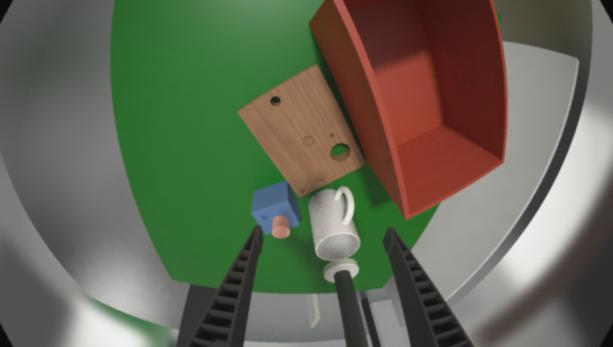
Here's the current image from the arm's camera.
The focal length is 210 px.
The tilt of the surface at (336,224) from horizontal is 90 deg.
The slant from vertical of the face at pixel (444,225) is 0 deg.
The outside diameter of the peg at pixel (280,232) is 2.7 cm.
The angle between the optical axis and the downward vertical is 32 deg.
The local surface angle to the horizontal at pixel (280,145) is 0 deg.
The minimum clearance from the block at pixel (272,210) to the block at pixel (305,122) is 0.6 cm.
